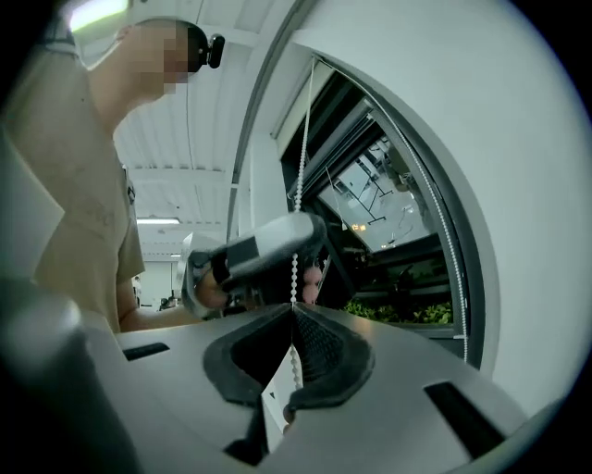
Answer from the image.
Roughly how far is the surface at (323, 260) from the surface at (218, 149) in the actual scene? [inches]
~70.8 in

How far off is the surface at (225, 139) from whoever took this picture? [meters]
1.387 m or so.

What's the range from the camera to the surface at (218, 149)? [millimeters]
1499 mm.

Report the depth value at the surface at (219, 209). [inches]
112.3 in or so.

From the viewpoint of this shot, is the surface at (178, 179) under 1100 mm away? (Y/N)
N

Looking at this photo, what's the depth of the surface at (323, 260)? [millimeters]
Maybe 946 mm.

